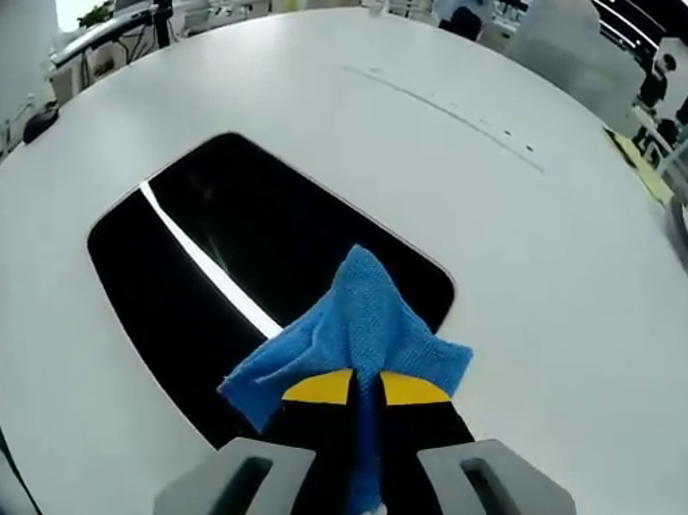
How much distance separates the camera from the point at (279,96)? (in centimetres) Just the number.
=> 27.9
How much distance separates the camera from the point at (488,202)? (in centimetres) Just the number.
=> 21.9
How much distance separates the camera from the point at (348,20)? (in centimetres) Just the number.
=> 55.8
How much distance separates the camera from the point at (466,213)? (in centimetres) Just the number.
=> 20.8
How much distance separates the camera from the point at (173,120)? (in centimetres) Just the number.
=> 24.7
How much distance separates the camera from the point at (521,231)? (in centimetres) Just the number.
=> 20.6
